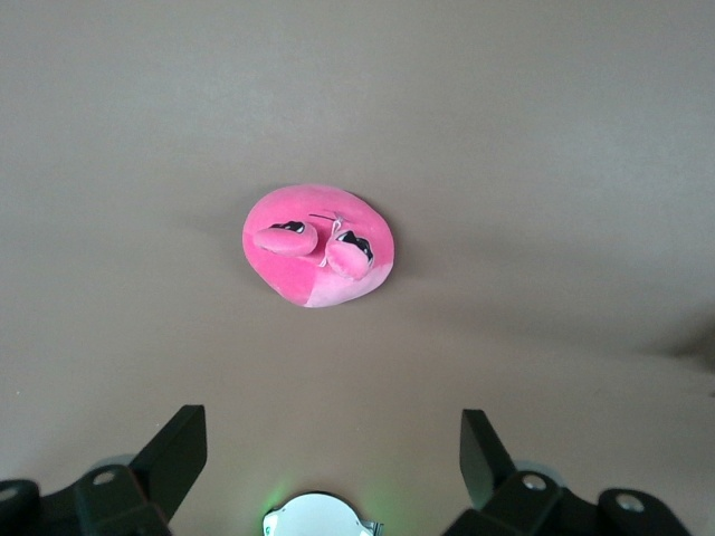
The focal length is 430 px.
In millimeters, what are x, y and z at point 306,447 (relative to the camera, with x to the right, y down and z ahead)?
(-85, 273, 675)

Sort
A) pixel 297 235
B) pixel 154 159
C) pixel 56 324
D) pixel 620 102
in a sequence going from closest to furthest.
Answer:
pixel 297 235 → pixel 620 102 → pixel 154 159 → pixel 56 324

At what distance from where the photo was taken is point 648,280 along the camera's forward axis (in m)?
0.58

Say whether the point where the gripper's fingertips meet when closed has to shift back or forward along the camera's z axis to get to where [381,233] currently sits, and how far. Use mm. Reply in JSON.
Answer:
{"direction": "forward", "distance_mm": 355}

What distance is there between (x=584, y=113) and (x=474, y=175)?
0.502 feet

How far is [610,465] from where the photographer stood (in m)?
0.65

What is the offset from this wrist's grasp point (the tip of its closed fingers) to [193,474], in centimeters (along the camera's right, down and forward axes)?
(-4.6, 0.5, -2.0)

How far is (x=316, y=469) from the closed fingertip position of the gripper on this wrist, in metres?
0.58

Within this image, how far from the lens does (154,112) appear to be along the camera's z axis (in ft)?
1.88

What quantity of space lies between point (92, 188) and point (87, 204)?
2.6cm

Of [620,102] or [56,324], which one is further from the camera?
[56,324]

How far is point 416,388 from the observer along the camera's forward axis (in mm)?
639

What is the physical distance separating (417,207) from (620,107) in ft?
0.91

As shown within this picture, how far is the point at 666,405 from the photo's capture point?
617 mm

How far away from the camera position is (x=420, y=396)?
25.25 inches

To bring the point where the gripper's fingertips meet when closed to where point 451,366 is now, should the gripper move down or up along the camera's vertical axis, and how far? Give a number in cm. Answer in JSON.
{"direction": "down", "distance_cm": 7.4}

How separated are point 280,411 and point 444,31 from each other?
1.879 ft

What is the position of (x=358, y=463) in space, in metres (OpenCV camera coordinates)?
(-0.004, 0.300, 0.676)

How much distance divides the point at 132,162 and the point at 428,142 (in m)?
0.40

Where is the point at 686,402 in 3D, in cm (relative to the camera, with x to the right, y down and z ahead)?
(46.6, 18.6, 61.3)

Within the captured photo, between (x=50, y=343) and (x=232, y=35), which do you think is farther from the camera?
(x=50, y=343)

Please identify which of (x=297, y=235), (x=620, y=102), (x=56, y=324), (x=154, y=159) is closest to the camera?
(x=297, y=235)

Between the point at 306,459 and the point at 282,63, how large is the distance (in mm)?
577

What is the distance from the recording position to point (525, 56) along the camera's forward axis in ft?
1.72

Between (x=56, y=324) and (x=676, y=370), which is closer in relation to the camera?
(x=676, y=370)

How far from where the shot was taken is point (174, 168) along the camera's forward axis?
0.59m

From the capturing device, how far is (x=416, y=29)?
52.8 cm
